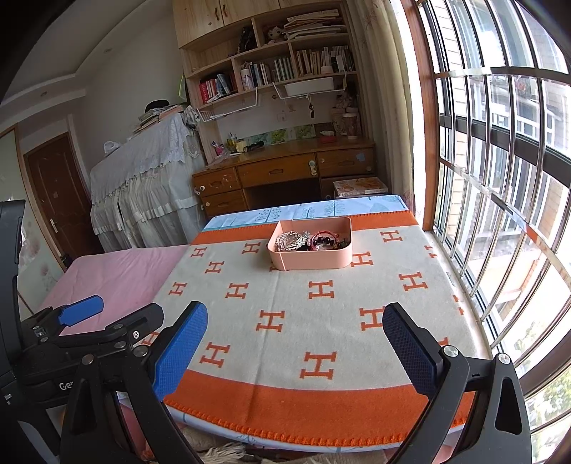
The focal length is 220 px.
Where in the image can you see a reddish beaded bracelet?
(323,239)

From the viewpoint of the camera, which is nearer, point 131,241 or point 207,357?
point 207,357

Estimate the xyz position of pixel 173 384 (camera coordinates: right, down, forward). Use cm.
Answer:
(-5.2, 6.0, 6.9)

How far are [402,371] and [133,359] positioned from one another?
1.103 feet

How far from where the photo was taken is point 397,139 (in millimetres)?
713

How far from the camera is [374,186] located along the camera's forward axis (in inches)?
41.36

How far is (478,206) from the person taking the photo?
0.58 meters

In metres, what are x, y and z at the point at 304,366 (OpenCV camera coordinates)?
(0.016, 0.192, 0.308)

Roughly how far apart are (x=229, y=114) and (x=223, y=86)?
252 mm

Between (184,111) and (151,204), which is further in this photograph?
(151,204)

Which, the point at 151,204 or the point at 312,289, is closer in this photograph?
the point at 312,289

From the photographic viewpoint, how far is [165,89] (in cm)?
130.4

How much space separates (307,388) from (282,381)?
0.04 metres

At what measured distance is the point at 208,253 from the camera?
24.70 inches

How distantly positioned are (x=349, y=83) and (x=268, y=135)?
0.81 meters

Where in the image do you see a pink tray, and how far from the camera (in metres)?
(311, 259), 0.485 metres

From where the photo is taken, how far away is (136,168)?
1410 millimetres

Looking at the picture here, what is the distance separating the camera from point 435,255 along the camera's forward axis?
433mm

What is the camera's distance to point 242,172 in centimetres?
134.0
